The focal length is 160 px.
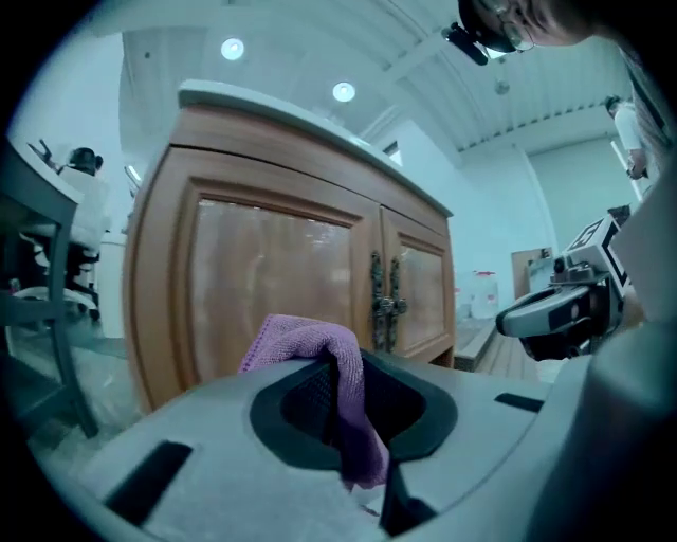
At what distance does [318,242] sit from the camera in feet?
0.598

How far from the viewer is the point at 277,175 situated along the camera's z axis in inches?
6.00

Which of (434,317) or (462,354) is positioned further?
(462,354)

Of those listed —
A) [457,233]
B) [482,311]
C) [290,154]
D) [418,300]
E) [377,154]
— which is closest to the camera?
[290,154]

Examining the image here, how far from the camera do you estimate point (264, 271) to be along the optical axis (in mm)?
147

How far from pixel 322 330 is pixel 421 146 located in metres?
4.404

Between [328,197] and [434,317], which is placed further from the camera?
[434,317]

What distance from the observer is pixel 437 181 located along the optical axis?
268.8cm

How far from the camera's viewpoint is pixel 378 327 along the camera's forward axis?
0.675ft

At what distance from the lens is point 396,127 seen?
138.24 inches

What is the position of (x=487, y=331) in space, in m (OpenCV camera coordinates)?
(1.115, 0.476, 0.961)

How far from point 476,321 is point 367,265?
72.67 inches

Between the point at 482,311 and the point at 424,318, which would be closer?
the point at 424,318

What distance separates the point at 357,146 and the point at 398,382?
11.00 inches

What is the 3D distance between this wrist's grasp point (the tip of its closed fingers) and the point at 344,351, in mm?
26

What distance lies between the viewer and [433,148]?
2.681 meters

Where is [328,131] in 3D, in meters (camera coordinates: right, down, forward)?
(-0.022, -0.191, 0.179)

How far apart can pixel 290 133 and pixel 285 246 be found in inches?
5.78

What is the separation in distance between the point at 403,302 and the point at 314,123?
273 mm

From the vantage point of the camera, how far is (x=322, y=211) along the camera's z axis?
0.183 metres

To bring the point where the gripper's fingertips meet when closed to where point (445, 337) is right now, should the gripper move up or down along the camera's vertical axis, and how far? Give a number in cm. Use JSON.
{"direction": "down", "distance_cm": 10.7}

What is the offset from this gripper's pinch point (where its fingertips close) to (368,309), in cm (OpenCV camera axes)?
(2.4, -0.3, 9.4)

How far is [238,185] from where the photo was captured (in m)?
0.131

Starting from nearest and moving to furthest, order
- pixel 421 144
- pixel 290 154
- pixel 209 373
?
1. pixel 209 373
2. pixel 290 154
3. pixel 421 144

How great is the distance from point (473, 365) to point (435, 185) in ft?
10.695

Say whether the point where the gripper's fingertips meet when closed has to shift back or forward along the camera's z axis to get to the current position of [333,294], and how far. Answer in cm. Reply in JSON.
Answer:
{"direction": "forward", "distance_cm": 7.7}

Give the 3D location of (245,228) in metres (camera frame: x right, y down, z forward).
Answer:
(-0.095, -0.042, 0.139)
